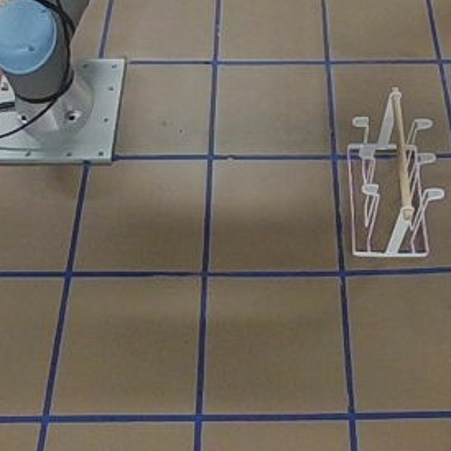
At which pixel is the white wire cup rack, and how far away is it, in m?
(389, 204), 1.112 m
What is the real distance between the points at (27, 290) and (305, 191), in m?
0.523
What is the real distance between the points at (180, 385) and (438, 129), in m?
0.686
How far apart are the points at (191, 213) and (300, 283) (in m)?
0.239
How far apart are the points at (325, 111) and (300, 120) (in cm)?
5.5
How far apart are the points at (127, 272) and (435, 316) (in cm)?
53.3
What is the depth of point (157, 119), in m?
1.225
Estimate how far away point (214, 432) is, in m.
0.933
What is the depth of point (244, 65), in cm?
129.6
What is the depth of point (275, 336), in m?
1.006
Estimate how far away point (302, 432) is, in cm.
93.2
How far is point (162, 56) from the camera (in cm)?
130.6
